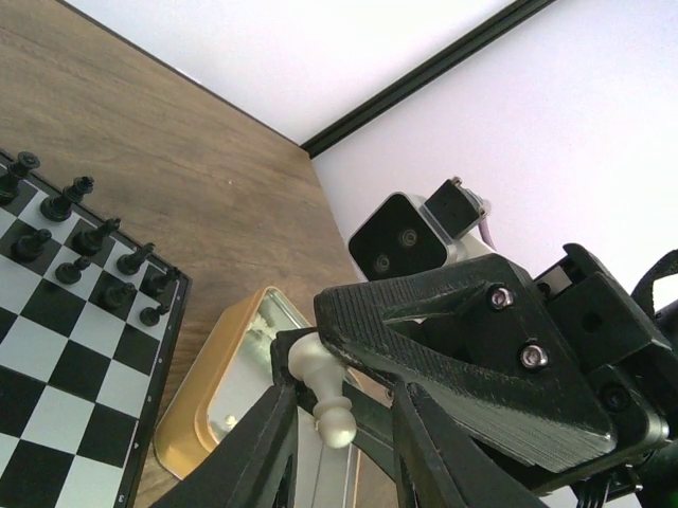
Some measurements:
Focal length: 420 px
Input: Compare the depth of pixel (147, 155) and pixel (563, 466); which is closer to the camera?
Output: pixel (563, 466)
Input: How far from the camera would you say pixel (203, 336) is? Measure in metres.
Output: 0.393 meters
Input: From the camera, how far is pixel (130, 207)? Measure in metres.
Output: 0.389 meters
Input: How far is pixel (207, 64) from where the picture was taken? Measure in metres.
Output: 0.627 meters
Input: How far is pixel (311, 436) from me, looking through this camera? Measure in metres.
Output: 0.448 meters
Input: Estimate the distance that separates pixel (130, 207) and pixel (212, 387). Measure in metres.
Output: 0.195 meters
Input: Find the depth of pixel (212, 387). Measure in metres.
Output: 0.306 meters
